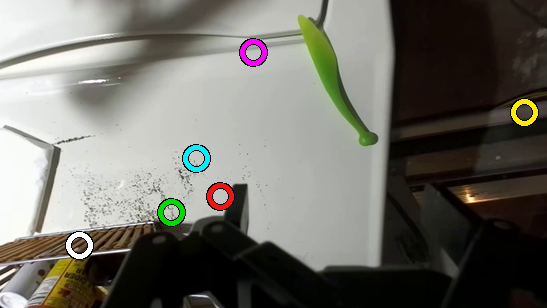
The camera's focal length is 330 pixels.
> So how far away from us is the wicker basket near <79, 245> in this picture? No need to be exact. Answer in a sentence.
It's roughly 45 centimeters from the lens.
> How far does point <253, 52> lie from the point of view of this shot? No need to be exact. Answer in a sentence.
It's about 37 centimeters away.
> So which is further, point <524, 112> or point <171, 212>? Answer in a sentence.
The farther one is point <524, 112>.
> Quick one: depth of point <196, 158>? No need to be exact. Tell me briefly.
Approximately 44 centimeters.
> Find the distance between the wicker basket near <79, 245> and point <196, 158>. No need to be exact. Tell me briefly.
roughly 20 centimeters
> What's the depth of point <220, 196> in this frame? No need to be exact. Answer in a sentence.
The camera is 47 centimeters from point <220, 196>.
